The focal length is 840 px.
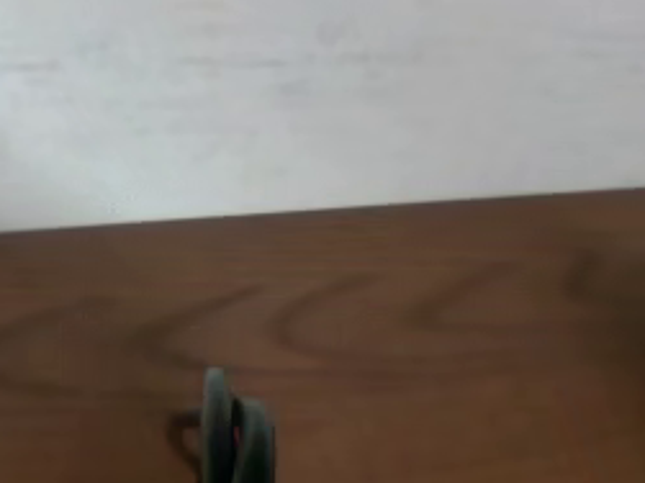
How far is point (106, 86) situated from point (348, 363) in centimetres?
24.0

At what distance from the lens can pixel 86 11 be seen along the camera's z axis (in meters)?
0.463

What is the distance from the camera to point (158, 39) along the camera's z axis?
0.490 metres

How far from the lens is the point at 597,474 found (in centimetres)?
56.1

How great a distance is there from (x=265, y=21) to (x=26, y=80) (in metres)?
0.145

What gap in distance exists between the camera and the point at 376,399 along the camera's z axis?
21.90 inches

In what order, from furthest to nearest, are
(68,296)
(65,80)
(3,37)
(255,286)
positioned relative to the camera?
(255,286) → (68,296) → (65,80) → (3,37)

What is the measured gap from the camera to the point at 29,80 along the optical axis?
0.484 meters

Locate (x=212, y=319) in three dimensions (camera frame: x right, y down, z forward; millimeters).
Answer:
(-77, 54, 566)

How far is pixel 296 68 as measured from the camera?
0.540 meters

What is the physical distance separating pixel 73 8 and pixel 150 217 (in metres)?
0.182

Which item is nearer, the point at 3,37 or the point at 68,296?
the point at 3,37

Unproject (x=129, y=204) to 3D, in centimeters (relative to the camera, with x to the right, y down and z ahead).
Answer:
(-13.8, -2.6, 58.8)

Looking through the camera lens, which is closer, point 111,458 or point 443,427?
point 111,458

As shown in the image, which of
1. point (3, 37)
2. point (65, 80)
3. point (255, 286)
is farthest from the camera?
point (255, 286)

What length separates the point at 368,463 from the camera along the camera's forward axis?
524 millimetres

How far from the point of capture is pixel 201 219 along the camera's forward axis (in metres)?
0.620

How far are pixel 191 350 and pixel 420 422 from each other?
0.158 metres

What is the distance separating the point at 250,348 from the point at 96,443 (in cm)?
12.3

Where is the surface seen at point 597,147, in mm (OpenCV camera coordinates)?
(214, -72, 698)

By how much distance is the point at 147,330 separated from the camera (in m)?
0.548

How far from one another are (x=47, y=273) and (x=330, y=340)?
0.200 m

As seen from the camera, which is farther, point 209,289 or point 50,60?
point 209,289
